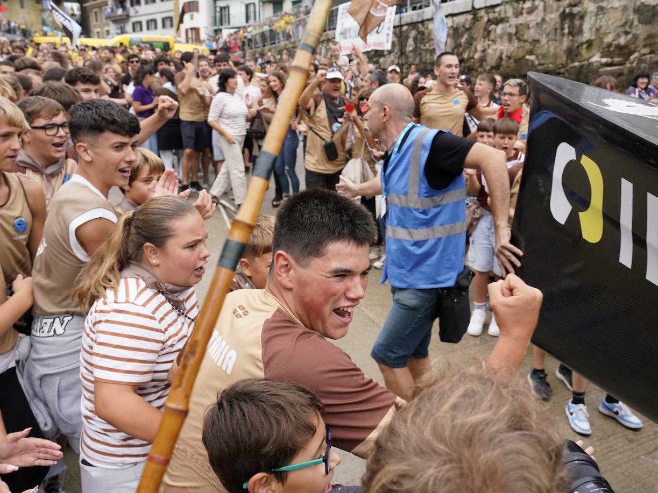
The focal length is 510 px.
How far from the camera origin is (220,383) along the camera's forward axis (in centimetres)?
141

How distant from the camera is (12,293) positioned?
235 centimetres

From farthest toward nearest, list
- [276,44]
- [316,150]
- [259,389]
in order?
[276,44] > [316,150] > [259,389]

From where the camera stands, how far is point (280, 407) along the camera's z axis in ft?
3.79

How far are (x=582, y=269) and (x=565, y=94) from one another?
1.91 feet

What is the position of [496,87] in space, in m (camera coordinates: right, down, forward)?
(3.34, -3.17, 10.01)

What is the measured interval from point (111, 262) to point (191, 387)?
1.16 metres

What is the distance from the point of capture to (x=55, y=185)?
3.16 meters

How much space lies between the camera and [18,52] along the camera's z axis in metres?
13.8

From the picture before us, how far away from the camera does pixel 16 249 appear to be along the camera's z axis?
2444 mm

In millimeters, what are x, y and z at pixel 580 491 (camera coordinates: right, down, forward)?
(551, 537, 1093)

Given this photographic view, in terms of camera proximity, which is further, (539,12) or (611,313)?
(539,12)

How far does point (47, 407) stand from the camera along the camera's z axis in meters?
2.21

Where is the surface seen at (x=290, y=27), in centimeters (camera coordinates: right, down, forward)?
(-219, -1246, 2878)

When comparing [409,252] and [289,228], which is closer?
[289,228]

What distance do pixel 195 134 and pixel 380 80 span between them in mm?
2915

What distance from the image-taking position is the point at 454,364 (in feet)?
3.51

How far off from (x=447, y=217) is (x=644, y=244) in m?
1.46

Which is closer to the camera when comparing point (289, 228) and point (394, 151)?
point (289, 228)

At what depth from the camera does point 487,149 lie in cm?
260

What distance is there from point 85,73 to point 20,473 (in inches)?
178

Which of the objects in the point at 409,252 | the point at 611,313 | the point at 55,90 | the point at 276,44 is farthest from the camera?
the point at 276,44

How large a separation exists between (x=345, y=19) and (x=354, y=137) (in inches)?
91.0
